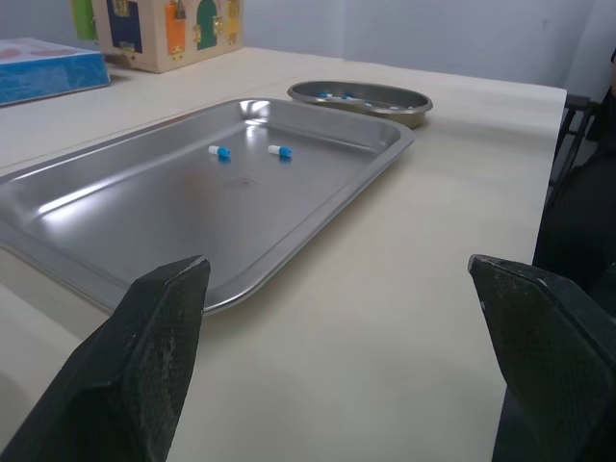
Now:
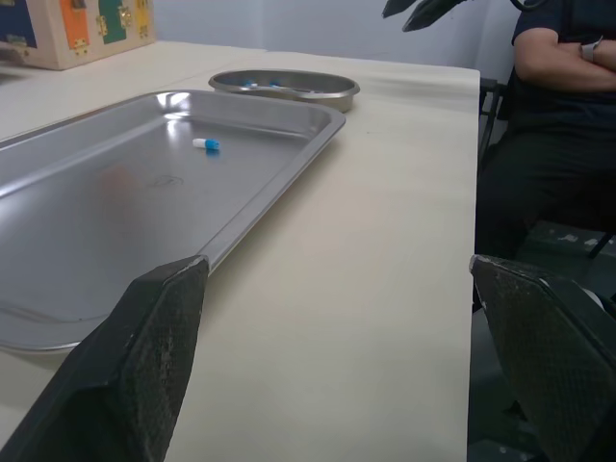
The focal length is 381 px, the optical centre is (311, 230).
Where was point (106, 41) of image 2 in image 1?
[199, 48]
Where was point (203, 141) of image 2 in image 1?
[278, 148]
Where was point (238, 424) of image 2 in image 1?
[285, 407]
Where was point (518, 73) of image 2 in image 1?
[613, 93]
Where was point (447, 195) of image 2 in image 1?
[510, 221]
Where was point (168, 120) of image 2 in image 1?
[248, 126]
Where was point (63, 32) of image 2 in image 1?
[165, 39]
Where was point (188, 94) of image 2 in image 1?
[267, 103]
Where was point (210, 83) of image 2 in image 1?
[288, 92]
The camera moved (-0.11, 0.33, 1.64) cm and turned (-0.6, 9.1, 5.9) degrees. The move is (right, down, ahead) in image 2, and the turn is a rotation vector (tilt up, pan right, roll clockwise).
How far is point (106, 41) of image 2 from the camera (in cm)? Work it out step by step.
In image 1: (199, 48)
Lens distortion: small
With the camera's turn undone = (199, 48) rotated by (0.6, -9.1, -5.9) degrees = (108, 47)
Disparity in y = 47 − 41 = 6 px, too small to triangulate
Estimated depth ≈ 64.9 cm
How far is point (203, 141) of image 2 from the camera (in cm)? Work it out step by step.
In image 1: (278, 148)
Lens distortion: small
With the camera's turn undone = (278, 148) rotated by (0.6, -9.1, -5.9) degrees = (207, 149)
Disparity in y = 149 − 141 = 8 px, too small to triangulate
Estimated depth ≈ 32.0 cm
